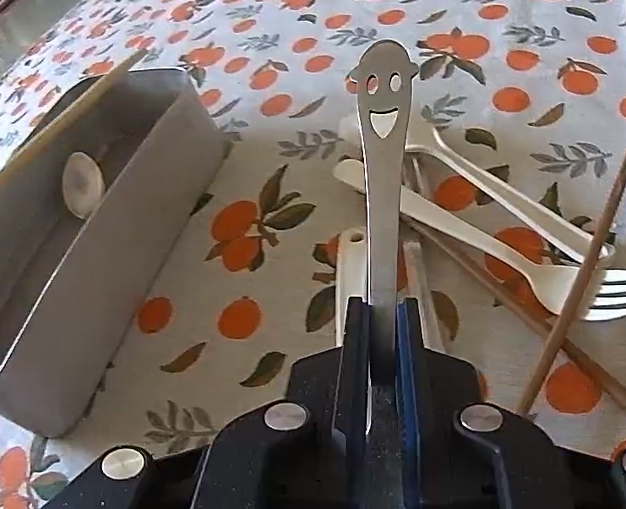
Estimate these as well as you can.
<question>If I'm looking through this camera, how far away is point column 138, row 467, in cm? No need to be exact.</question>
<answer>7 cm.</answer>
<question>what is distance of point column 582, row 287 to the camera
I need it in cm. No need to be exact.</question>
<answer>18 cm.</answer>
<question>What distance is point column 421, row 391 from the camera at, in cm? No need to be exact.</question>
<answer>9 cm.</answer>
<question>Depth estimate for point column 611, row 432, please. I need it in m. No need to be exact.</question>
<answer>0.15 m.</answer>
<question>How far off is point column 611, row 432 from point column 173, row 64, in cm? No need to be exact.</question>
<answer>40 cm.</answer>
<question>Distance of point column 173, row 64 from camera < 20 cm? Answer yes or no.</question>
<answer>No.</answer>
